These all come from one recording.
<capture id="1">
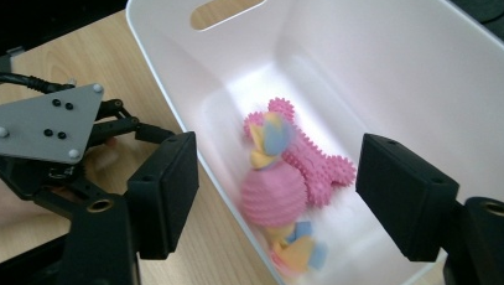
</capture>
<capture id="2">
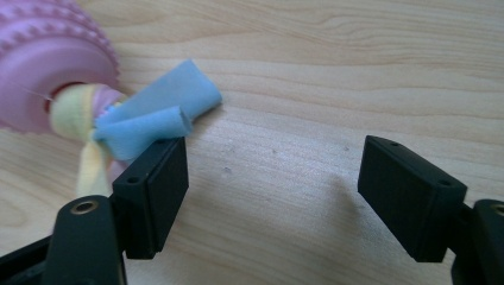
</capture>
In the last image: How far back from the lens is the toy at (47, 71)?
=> approx. 0.088 m
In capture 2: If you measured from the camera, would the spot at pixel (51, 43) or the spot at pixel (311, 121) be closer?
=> the spot at pixel (51, 43)
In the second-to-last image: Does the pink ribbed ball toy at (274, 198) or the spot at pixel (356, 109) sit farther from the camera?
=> the spot at pixel (356, 109)
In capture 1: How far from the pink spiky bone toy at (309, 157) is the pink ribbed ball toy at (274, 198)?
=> approx. 0.055 m
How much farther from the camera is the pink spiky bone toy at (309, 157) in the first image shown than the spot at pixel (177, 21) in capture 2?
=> 0.092 m
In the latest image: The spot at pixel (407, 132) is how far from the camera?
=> approx. 0.123 m
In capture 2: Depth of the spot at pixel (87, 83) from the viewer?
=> approx. 0.100 m
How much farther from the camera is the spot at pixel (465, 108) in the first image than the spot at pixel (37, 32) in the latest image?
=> 0.104 m
